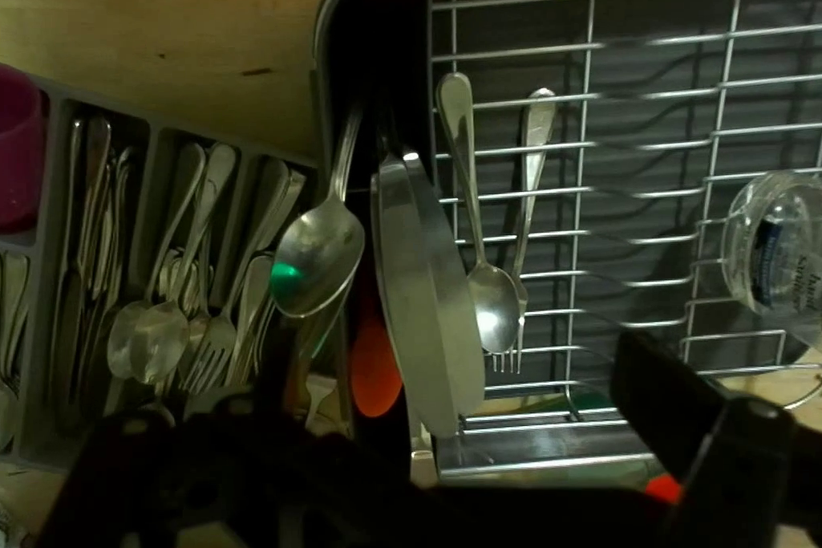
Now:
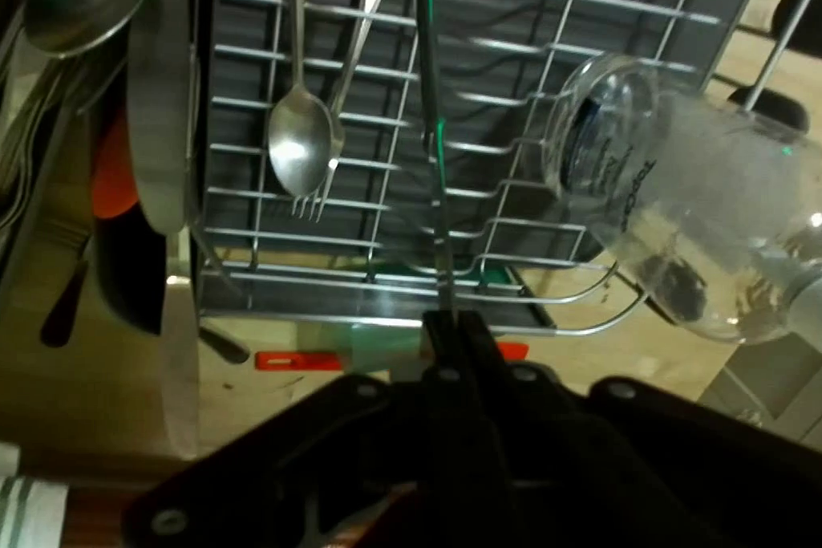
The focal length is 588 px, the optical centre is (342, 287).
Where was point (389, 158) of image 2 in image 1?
[570, 303]
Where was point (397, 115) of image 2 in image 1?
[571, 265]
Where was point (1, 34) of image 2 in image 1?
[236, 270]
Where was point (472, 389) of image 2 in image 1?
on the gripper
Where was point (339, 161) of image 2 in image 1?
[526, 315]
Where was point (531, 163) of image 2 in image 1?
[710, 279]
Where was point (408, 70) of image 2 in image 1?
[575, 227]
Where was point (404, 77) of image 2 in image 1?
[572, 234]
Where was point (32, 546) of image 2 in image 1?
out of view
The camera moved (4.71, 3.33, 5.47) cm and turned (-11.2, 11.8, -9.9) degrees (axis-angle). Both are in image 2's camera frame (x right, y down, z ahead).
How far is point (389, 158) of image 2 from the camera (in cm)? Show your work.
Match in image 1: (570, 303)
Lens distortion: small
Without the rotation = (570, 303) rotated by (11.2, -11.8, 9.9) degrees = (445, 217)
Shift in y = 217 - 158 = 59 px
Pixels from centre = 217 - 287 = -70 px
Depth = (focal length · move down - pixels from centre · move ahead) / shift = (588 · 3.33 - (-70) · 5.47) / 59 = (1958.04 - (-382.9)) / 59 = 2340.94 / 59 = 39.7 cm
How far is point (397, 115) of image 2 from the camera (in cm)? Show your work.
Match in image 1: (571, 265)
Lens distortion: small
Without the rotation = (571, 265) rotated by (11.2, -11.8, 9.9) degrees = (454, 181)
Shift in y = 181 - 115 = 66 px
Pixels from centre = 181 - 287 = -106 px
Depth = (focal length · move down - pixels from centre · move ahead) / shift = (588 · 3.33 - (-106) · 5.47) / 66 = (1958.04 - (-579.82)) / 66 = 2537.86 / 66 = 38.5 cm
